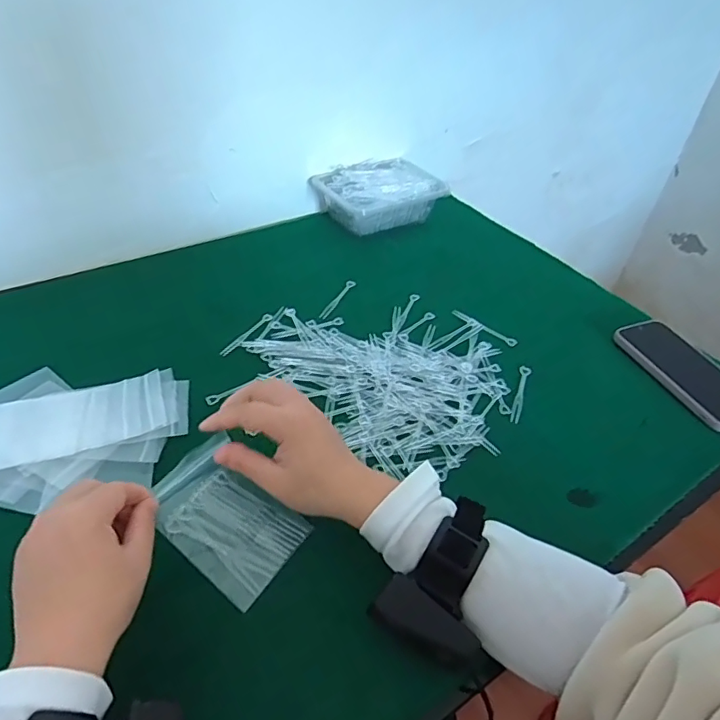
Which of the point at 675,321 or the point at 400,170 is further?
the point at 675,321

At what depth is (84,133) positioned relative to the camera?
2.339 ft

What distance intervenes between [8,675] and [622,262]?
5.100 ft

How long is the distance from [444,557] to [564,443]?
15.70 inches

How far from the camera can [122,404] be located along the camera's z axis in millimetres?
486

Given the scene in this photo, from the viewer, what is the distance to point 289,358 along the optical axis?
563 millimetres

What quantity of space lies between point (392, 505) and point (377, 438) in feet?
0.383

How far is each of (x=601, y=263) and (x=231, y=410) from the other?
134.0 centimetres

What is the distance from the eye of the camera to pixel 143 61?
28.12 inches

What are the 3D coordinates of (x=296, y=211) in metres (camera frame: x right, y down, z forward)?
(-0.095, -0.221, 0.785)

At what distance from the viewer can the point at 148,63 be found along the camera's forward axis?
71.7 cm

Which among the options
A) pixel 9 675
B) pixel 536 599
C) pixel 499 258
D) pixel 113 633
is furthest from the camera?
pixel 499 258

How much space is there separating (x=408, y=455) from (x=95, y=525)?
264mm

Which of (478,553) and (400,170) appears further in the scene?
(400,170)

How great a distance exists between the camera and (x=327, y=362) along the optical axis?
1.839ft

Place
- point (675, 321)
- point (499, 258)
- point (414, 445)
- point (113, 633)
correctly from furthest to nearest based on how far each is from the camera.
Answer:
1. point (675, 321)
2. point (499, 258)
3. point (414, 445)
4. point (113, 633)

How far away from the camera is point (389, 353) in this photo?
1.897ft

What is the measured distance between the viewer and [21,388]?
19.79 inches

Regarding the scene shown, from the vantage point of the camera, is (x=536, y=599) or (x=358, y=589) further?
(x=358, y=589)

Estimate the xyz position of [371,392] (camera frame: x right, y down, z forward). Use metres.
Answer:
(0.012, 0.032, 0.531)

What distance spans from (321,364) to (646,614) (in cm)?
35.4

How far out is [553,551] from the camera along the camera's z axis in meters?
0.372

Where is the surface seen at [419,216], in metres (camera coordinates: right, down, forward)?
(0.089, -0.214, 0.786)
